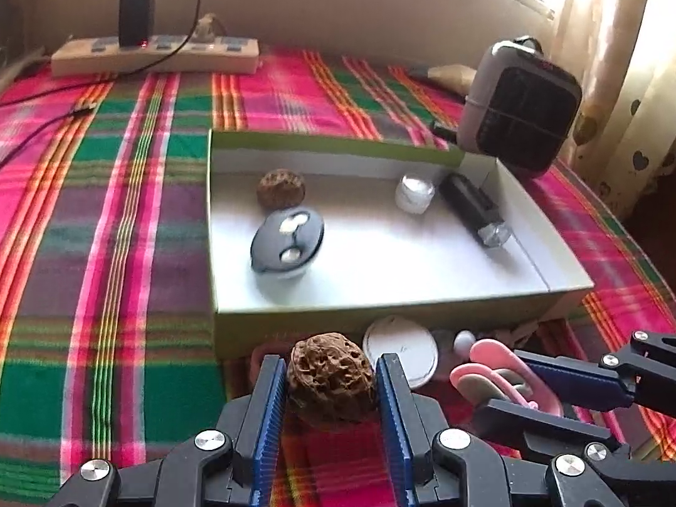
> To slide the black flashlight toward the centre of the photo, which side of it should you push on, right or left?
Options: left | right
right
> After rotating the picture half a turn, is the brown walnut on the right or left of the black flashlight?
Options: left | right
right
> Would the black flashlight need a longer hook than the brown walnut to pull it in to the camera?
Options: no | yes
yes
